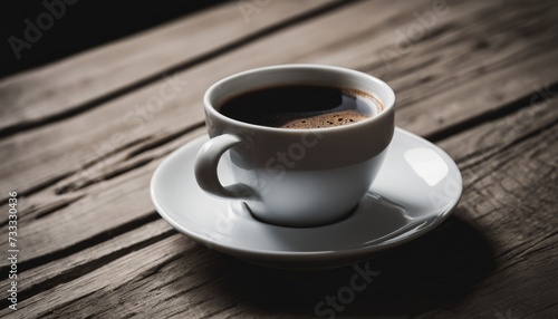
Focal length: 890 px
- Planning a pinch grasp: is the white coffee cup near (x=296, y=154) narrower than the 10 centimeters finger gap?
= yes
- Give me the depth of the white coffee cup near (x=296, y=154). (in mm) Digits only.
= 378
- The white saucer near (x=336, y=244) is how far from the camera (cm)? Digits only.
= 38.2
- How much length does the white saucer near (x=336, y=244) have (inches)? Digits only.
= 5.2
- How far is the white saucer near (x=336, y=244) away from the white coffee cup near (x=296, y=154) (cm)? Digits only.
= 4.3
